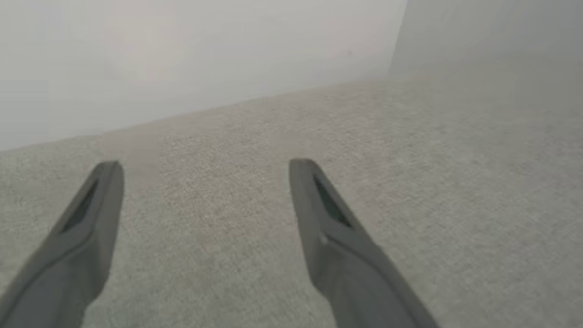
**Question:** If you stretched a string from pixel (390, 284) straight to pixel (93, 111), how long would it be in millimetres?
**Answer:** About 407 mm.

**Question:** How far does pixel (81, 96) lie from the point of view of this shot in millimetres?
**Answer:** About 393 mm.

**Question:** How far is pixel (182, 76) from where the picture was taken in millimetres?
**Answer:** About 455 mm.

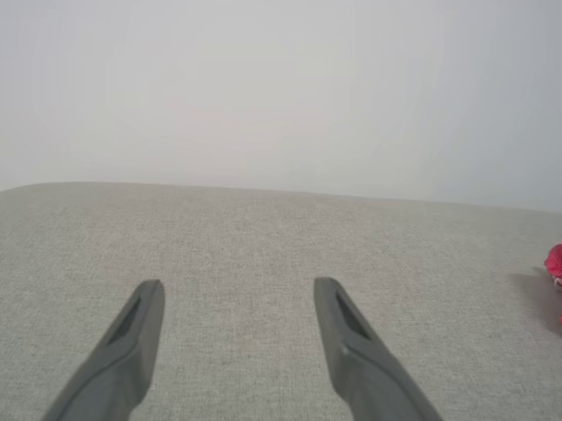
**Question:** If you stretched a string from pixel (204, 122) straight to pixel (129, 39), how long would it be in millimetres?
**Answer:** About 166 mm.

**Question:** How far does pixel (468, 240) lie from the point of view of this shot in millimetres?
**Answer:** About 412 mm.

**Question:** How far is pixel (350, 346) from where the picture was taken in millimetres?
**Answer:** About 80 mm.

